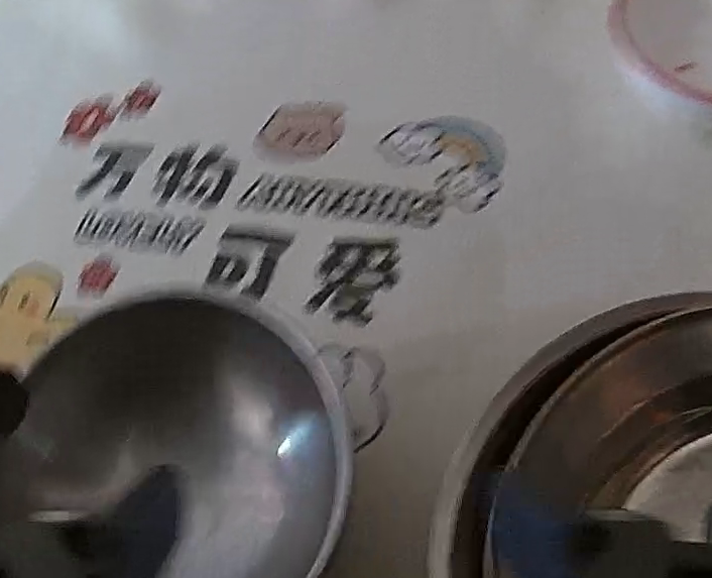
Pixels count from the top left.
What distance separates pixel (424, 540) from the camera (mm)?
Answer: 233 millimetres
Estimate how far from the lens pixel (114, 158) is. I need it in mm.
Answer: 361 millimetres
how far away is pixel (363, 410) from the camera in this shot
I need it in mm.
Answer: 263 millimetres
